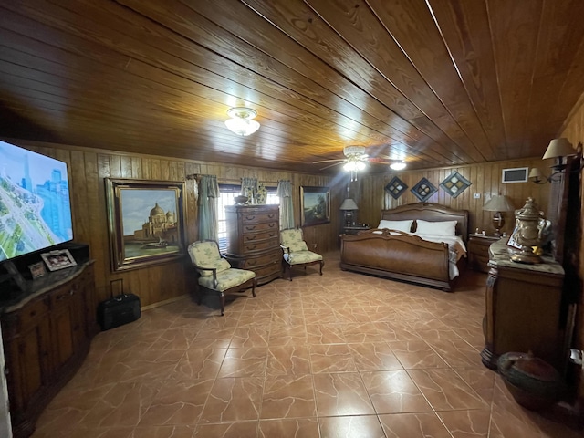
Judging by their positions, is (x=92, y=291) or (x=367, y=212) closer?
(x=92, y=291)

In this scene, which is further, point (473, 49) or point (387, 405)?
point (387, 405)

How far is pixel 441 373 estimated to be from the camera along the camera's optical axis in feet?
6.83

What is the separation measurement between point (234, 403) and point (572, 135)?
12.7 feet

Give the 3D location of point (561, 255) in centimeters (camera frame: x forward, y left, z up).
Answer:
(199, -227, -30)

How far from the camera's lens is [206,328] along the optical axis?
2.97 m

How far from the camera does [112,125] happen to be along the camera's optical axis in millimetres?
2256

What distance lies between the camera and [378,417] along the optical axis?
66.2 inches

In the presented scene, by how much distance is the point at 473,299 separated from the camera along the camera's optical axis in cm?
358

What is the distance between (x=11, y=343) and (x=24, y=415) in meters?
0.51

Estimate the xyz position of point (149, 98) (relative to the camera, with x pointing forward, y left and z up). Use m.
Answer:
(1.71, 1.03, 0.88)

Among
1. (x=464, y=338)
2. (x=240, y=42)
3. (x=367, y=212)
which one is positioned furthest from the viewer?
(x=367, y=212)

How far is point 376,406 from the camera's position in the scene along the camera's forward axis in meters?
1.77

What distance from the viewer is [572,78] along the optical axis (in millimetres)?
1515

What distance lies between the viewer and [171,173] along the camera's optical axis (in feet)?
12.3

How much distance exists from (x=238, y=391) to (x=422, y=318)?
2.37m

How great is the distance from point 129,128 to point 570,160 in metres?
3.95

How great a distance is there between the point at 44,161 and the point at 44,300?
1.34m

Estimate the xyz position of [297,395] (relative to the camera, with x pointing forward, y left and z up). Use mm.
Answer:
(1895, -40, -1415)

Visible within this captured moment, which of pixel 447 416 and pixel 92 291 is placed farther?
pixel 92 291

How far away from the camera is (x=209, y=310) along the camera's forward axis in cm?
346

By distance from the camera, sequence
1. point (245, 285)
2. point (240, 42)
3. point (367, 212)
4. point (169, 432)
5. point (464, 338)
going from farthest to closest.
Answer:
point (367, 212) > point (245, 285) > point (464, 338) > point (169, 432) > point (240, 42)

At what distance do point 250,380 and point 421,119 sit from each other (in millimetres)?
2868
